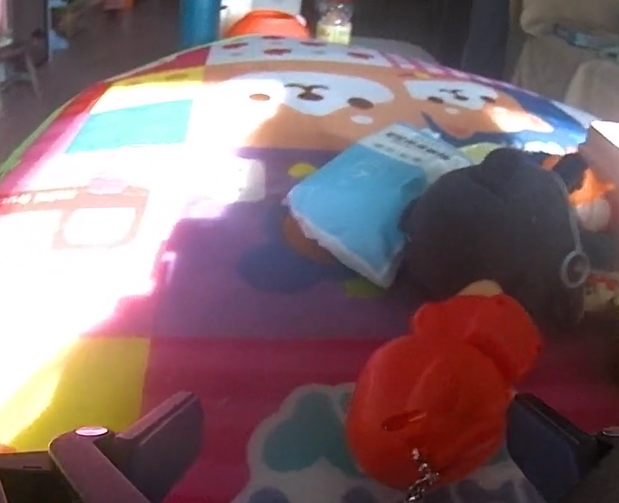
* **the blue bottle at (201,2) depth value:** 80.4 centimeters.
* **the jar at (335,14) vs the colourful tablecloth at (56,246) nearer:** The colourful tablecloth.
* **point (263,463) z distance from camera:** 18.7 centimeters.
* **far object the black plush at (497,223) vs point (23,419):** The black plush at (497,223).
